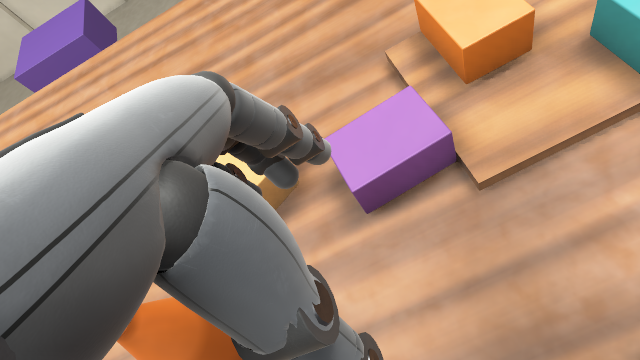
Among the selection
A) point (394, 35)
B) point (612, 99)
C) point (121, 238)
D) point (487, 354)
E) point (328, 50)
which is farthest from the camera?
point (328, 50)

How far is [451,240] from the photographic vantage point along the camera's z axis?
1.146ft

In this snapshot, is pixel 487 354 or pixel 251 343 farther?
pixel 487 354

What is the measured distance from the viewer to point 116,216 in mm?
67

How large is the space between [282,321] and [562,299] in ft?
0.921

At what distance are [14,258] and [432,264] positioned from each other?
0.328 meters

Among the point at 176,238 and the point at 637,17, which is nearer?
the point at 176,238

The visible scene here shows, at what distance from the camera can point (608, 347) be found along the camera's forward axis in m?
0.276

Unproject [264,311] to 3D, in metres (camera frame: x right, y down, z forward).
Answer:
(-0.013, 0.031, 0.095)

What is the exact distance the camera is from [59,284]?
2.22 inches

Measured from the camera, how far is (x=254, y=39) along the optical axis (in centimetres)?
59.3

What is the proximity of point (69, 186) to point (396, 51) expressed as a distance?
0.437 metres

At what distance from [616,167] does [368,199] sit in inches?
7.99

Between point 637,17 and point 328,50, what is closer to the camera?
point 637,17

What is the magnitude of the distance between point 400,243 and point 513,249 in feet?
0.303

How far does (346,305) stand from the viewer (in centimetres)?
35.7

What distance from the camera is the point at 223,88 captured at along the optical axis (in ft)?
0.435

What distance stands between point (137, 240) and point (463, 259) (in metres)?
0.314

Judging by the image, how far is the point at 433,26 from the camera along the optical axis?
15.90 inches

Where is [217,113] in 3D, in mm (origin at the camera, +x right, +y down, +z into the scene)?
(-29, -19, 113)

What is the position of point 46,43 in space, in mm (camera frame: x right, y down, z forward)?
(-1128, -563, 1661)

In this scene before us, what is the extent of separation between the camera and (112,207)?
6.7 cm

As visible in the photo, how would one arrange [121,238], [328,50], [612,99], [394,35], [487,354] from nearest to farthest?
1. [121,238]
2. [487,354]
3. [612,99]
4. [394,35]
5. [328,50]
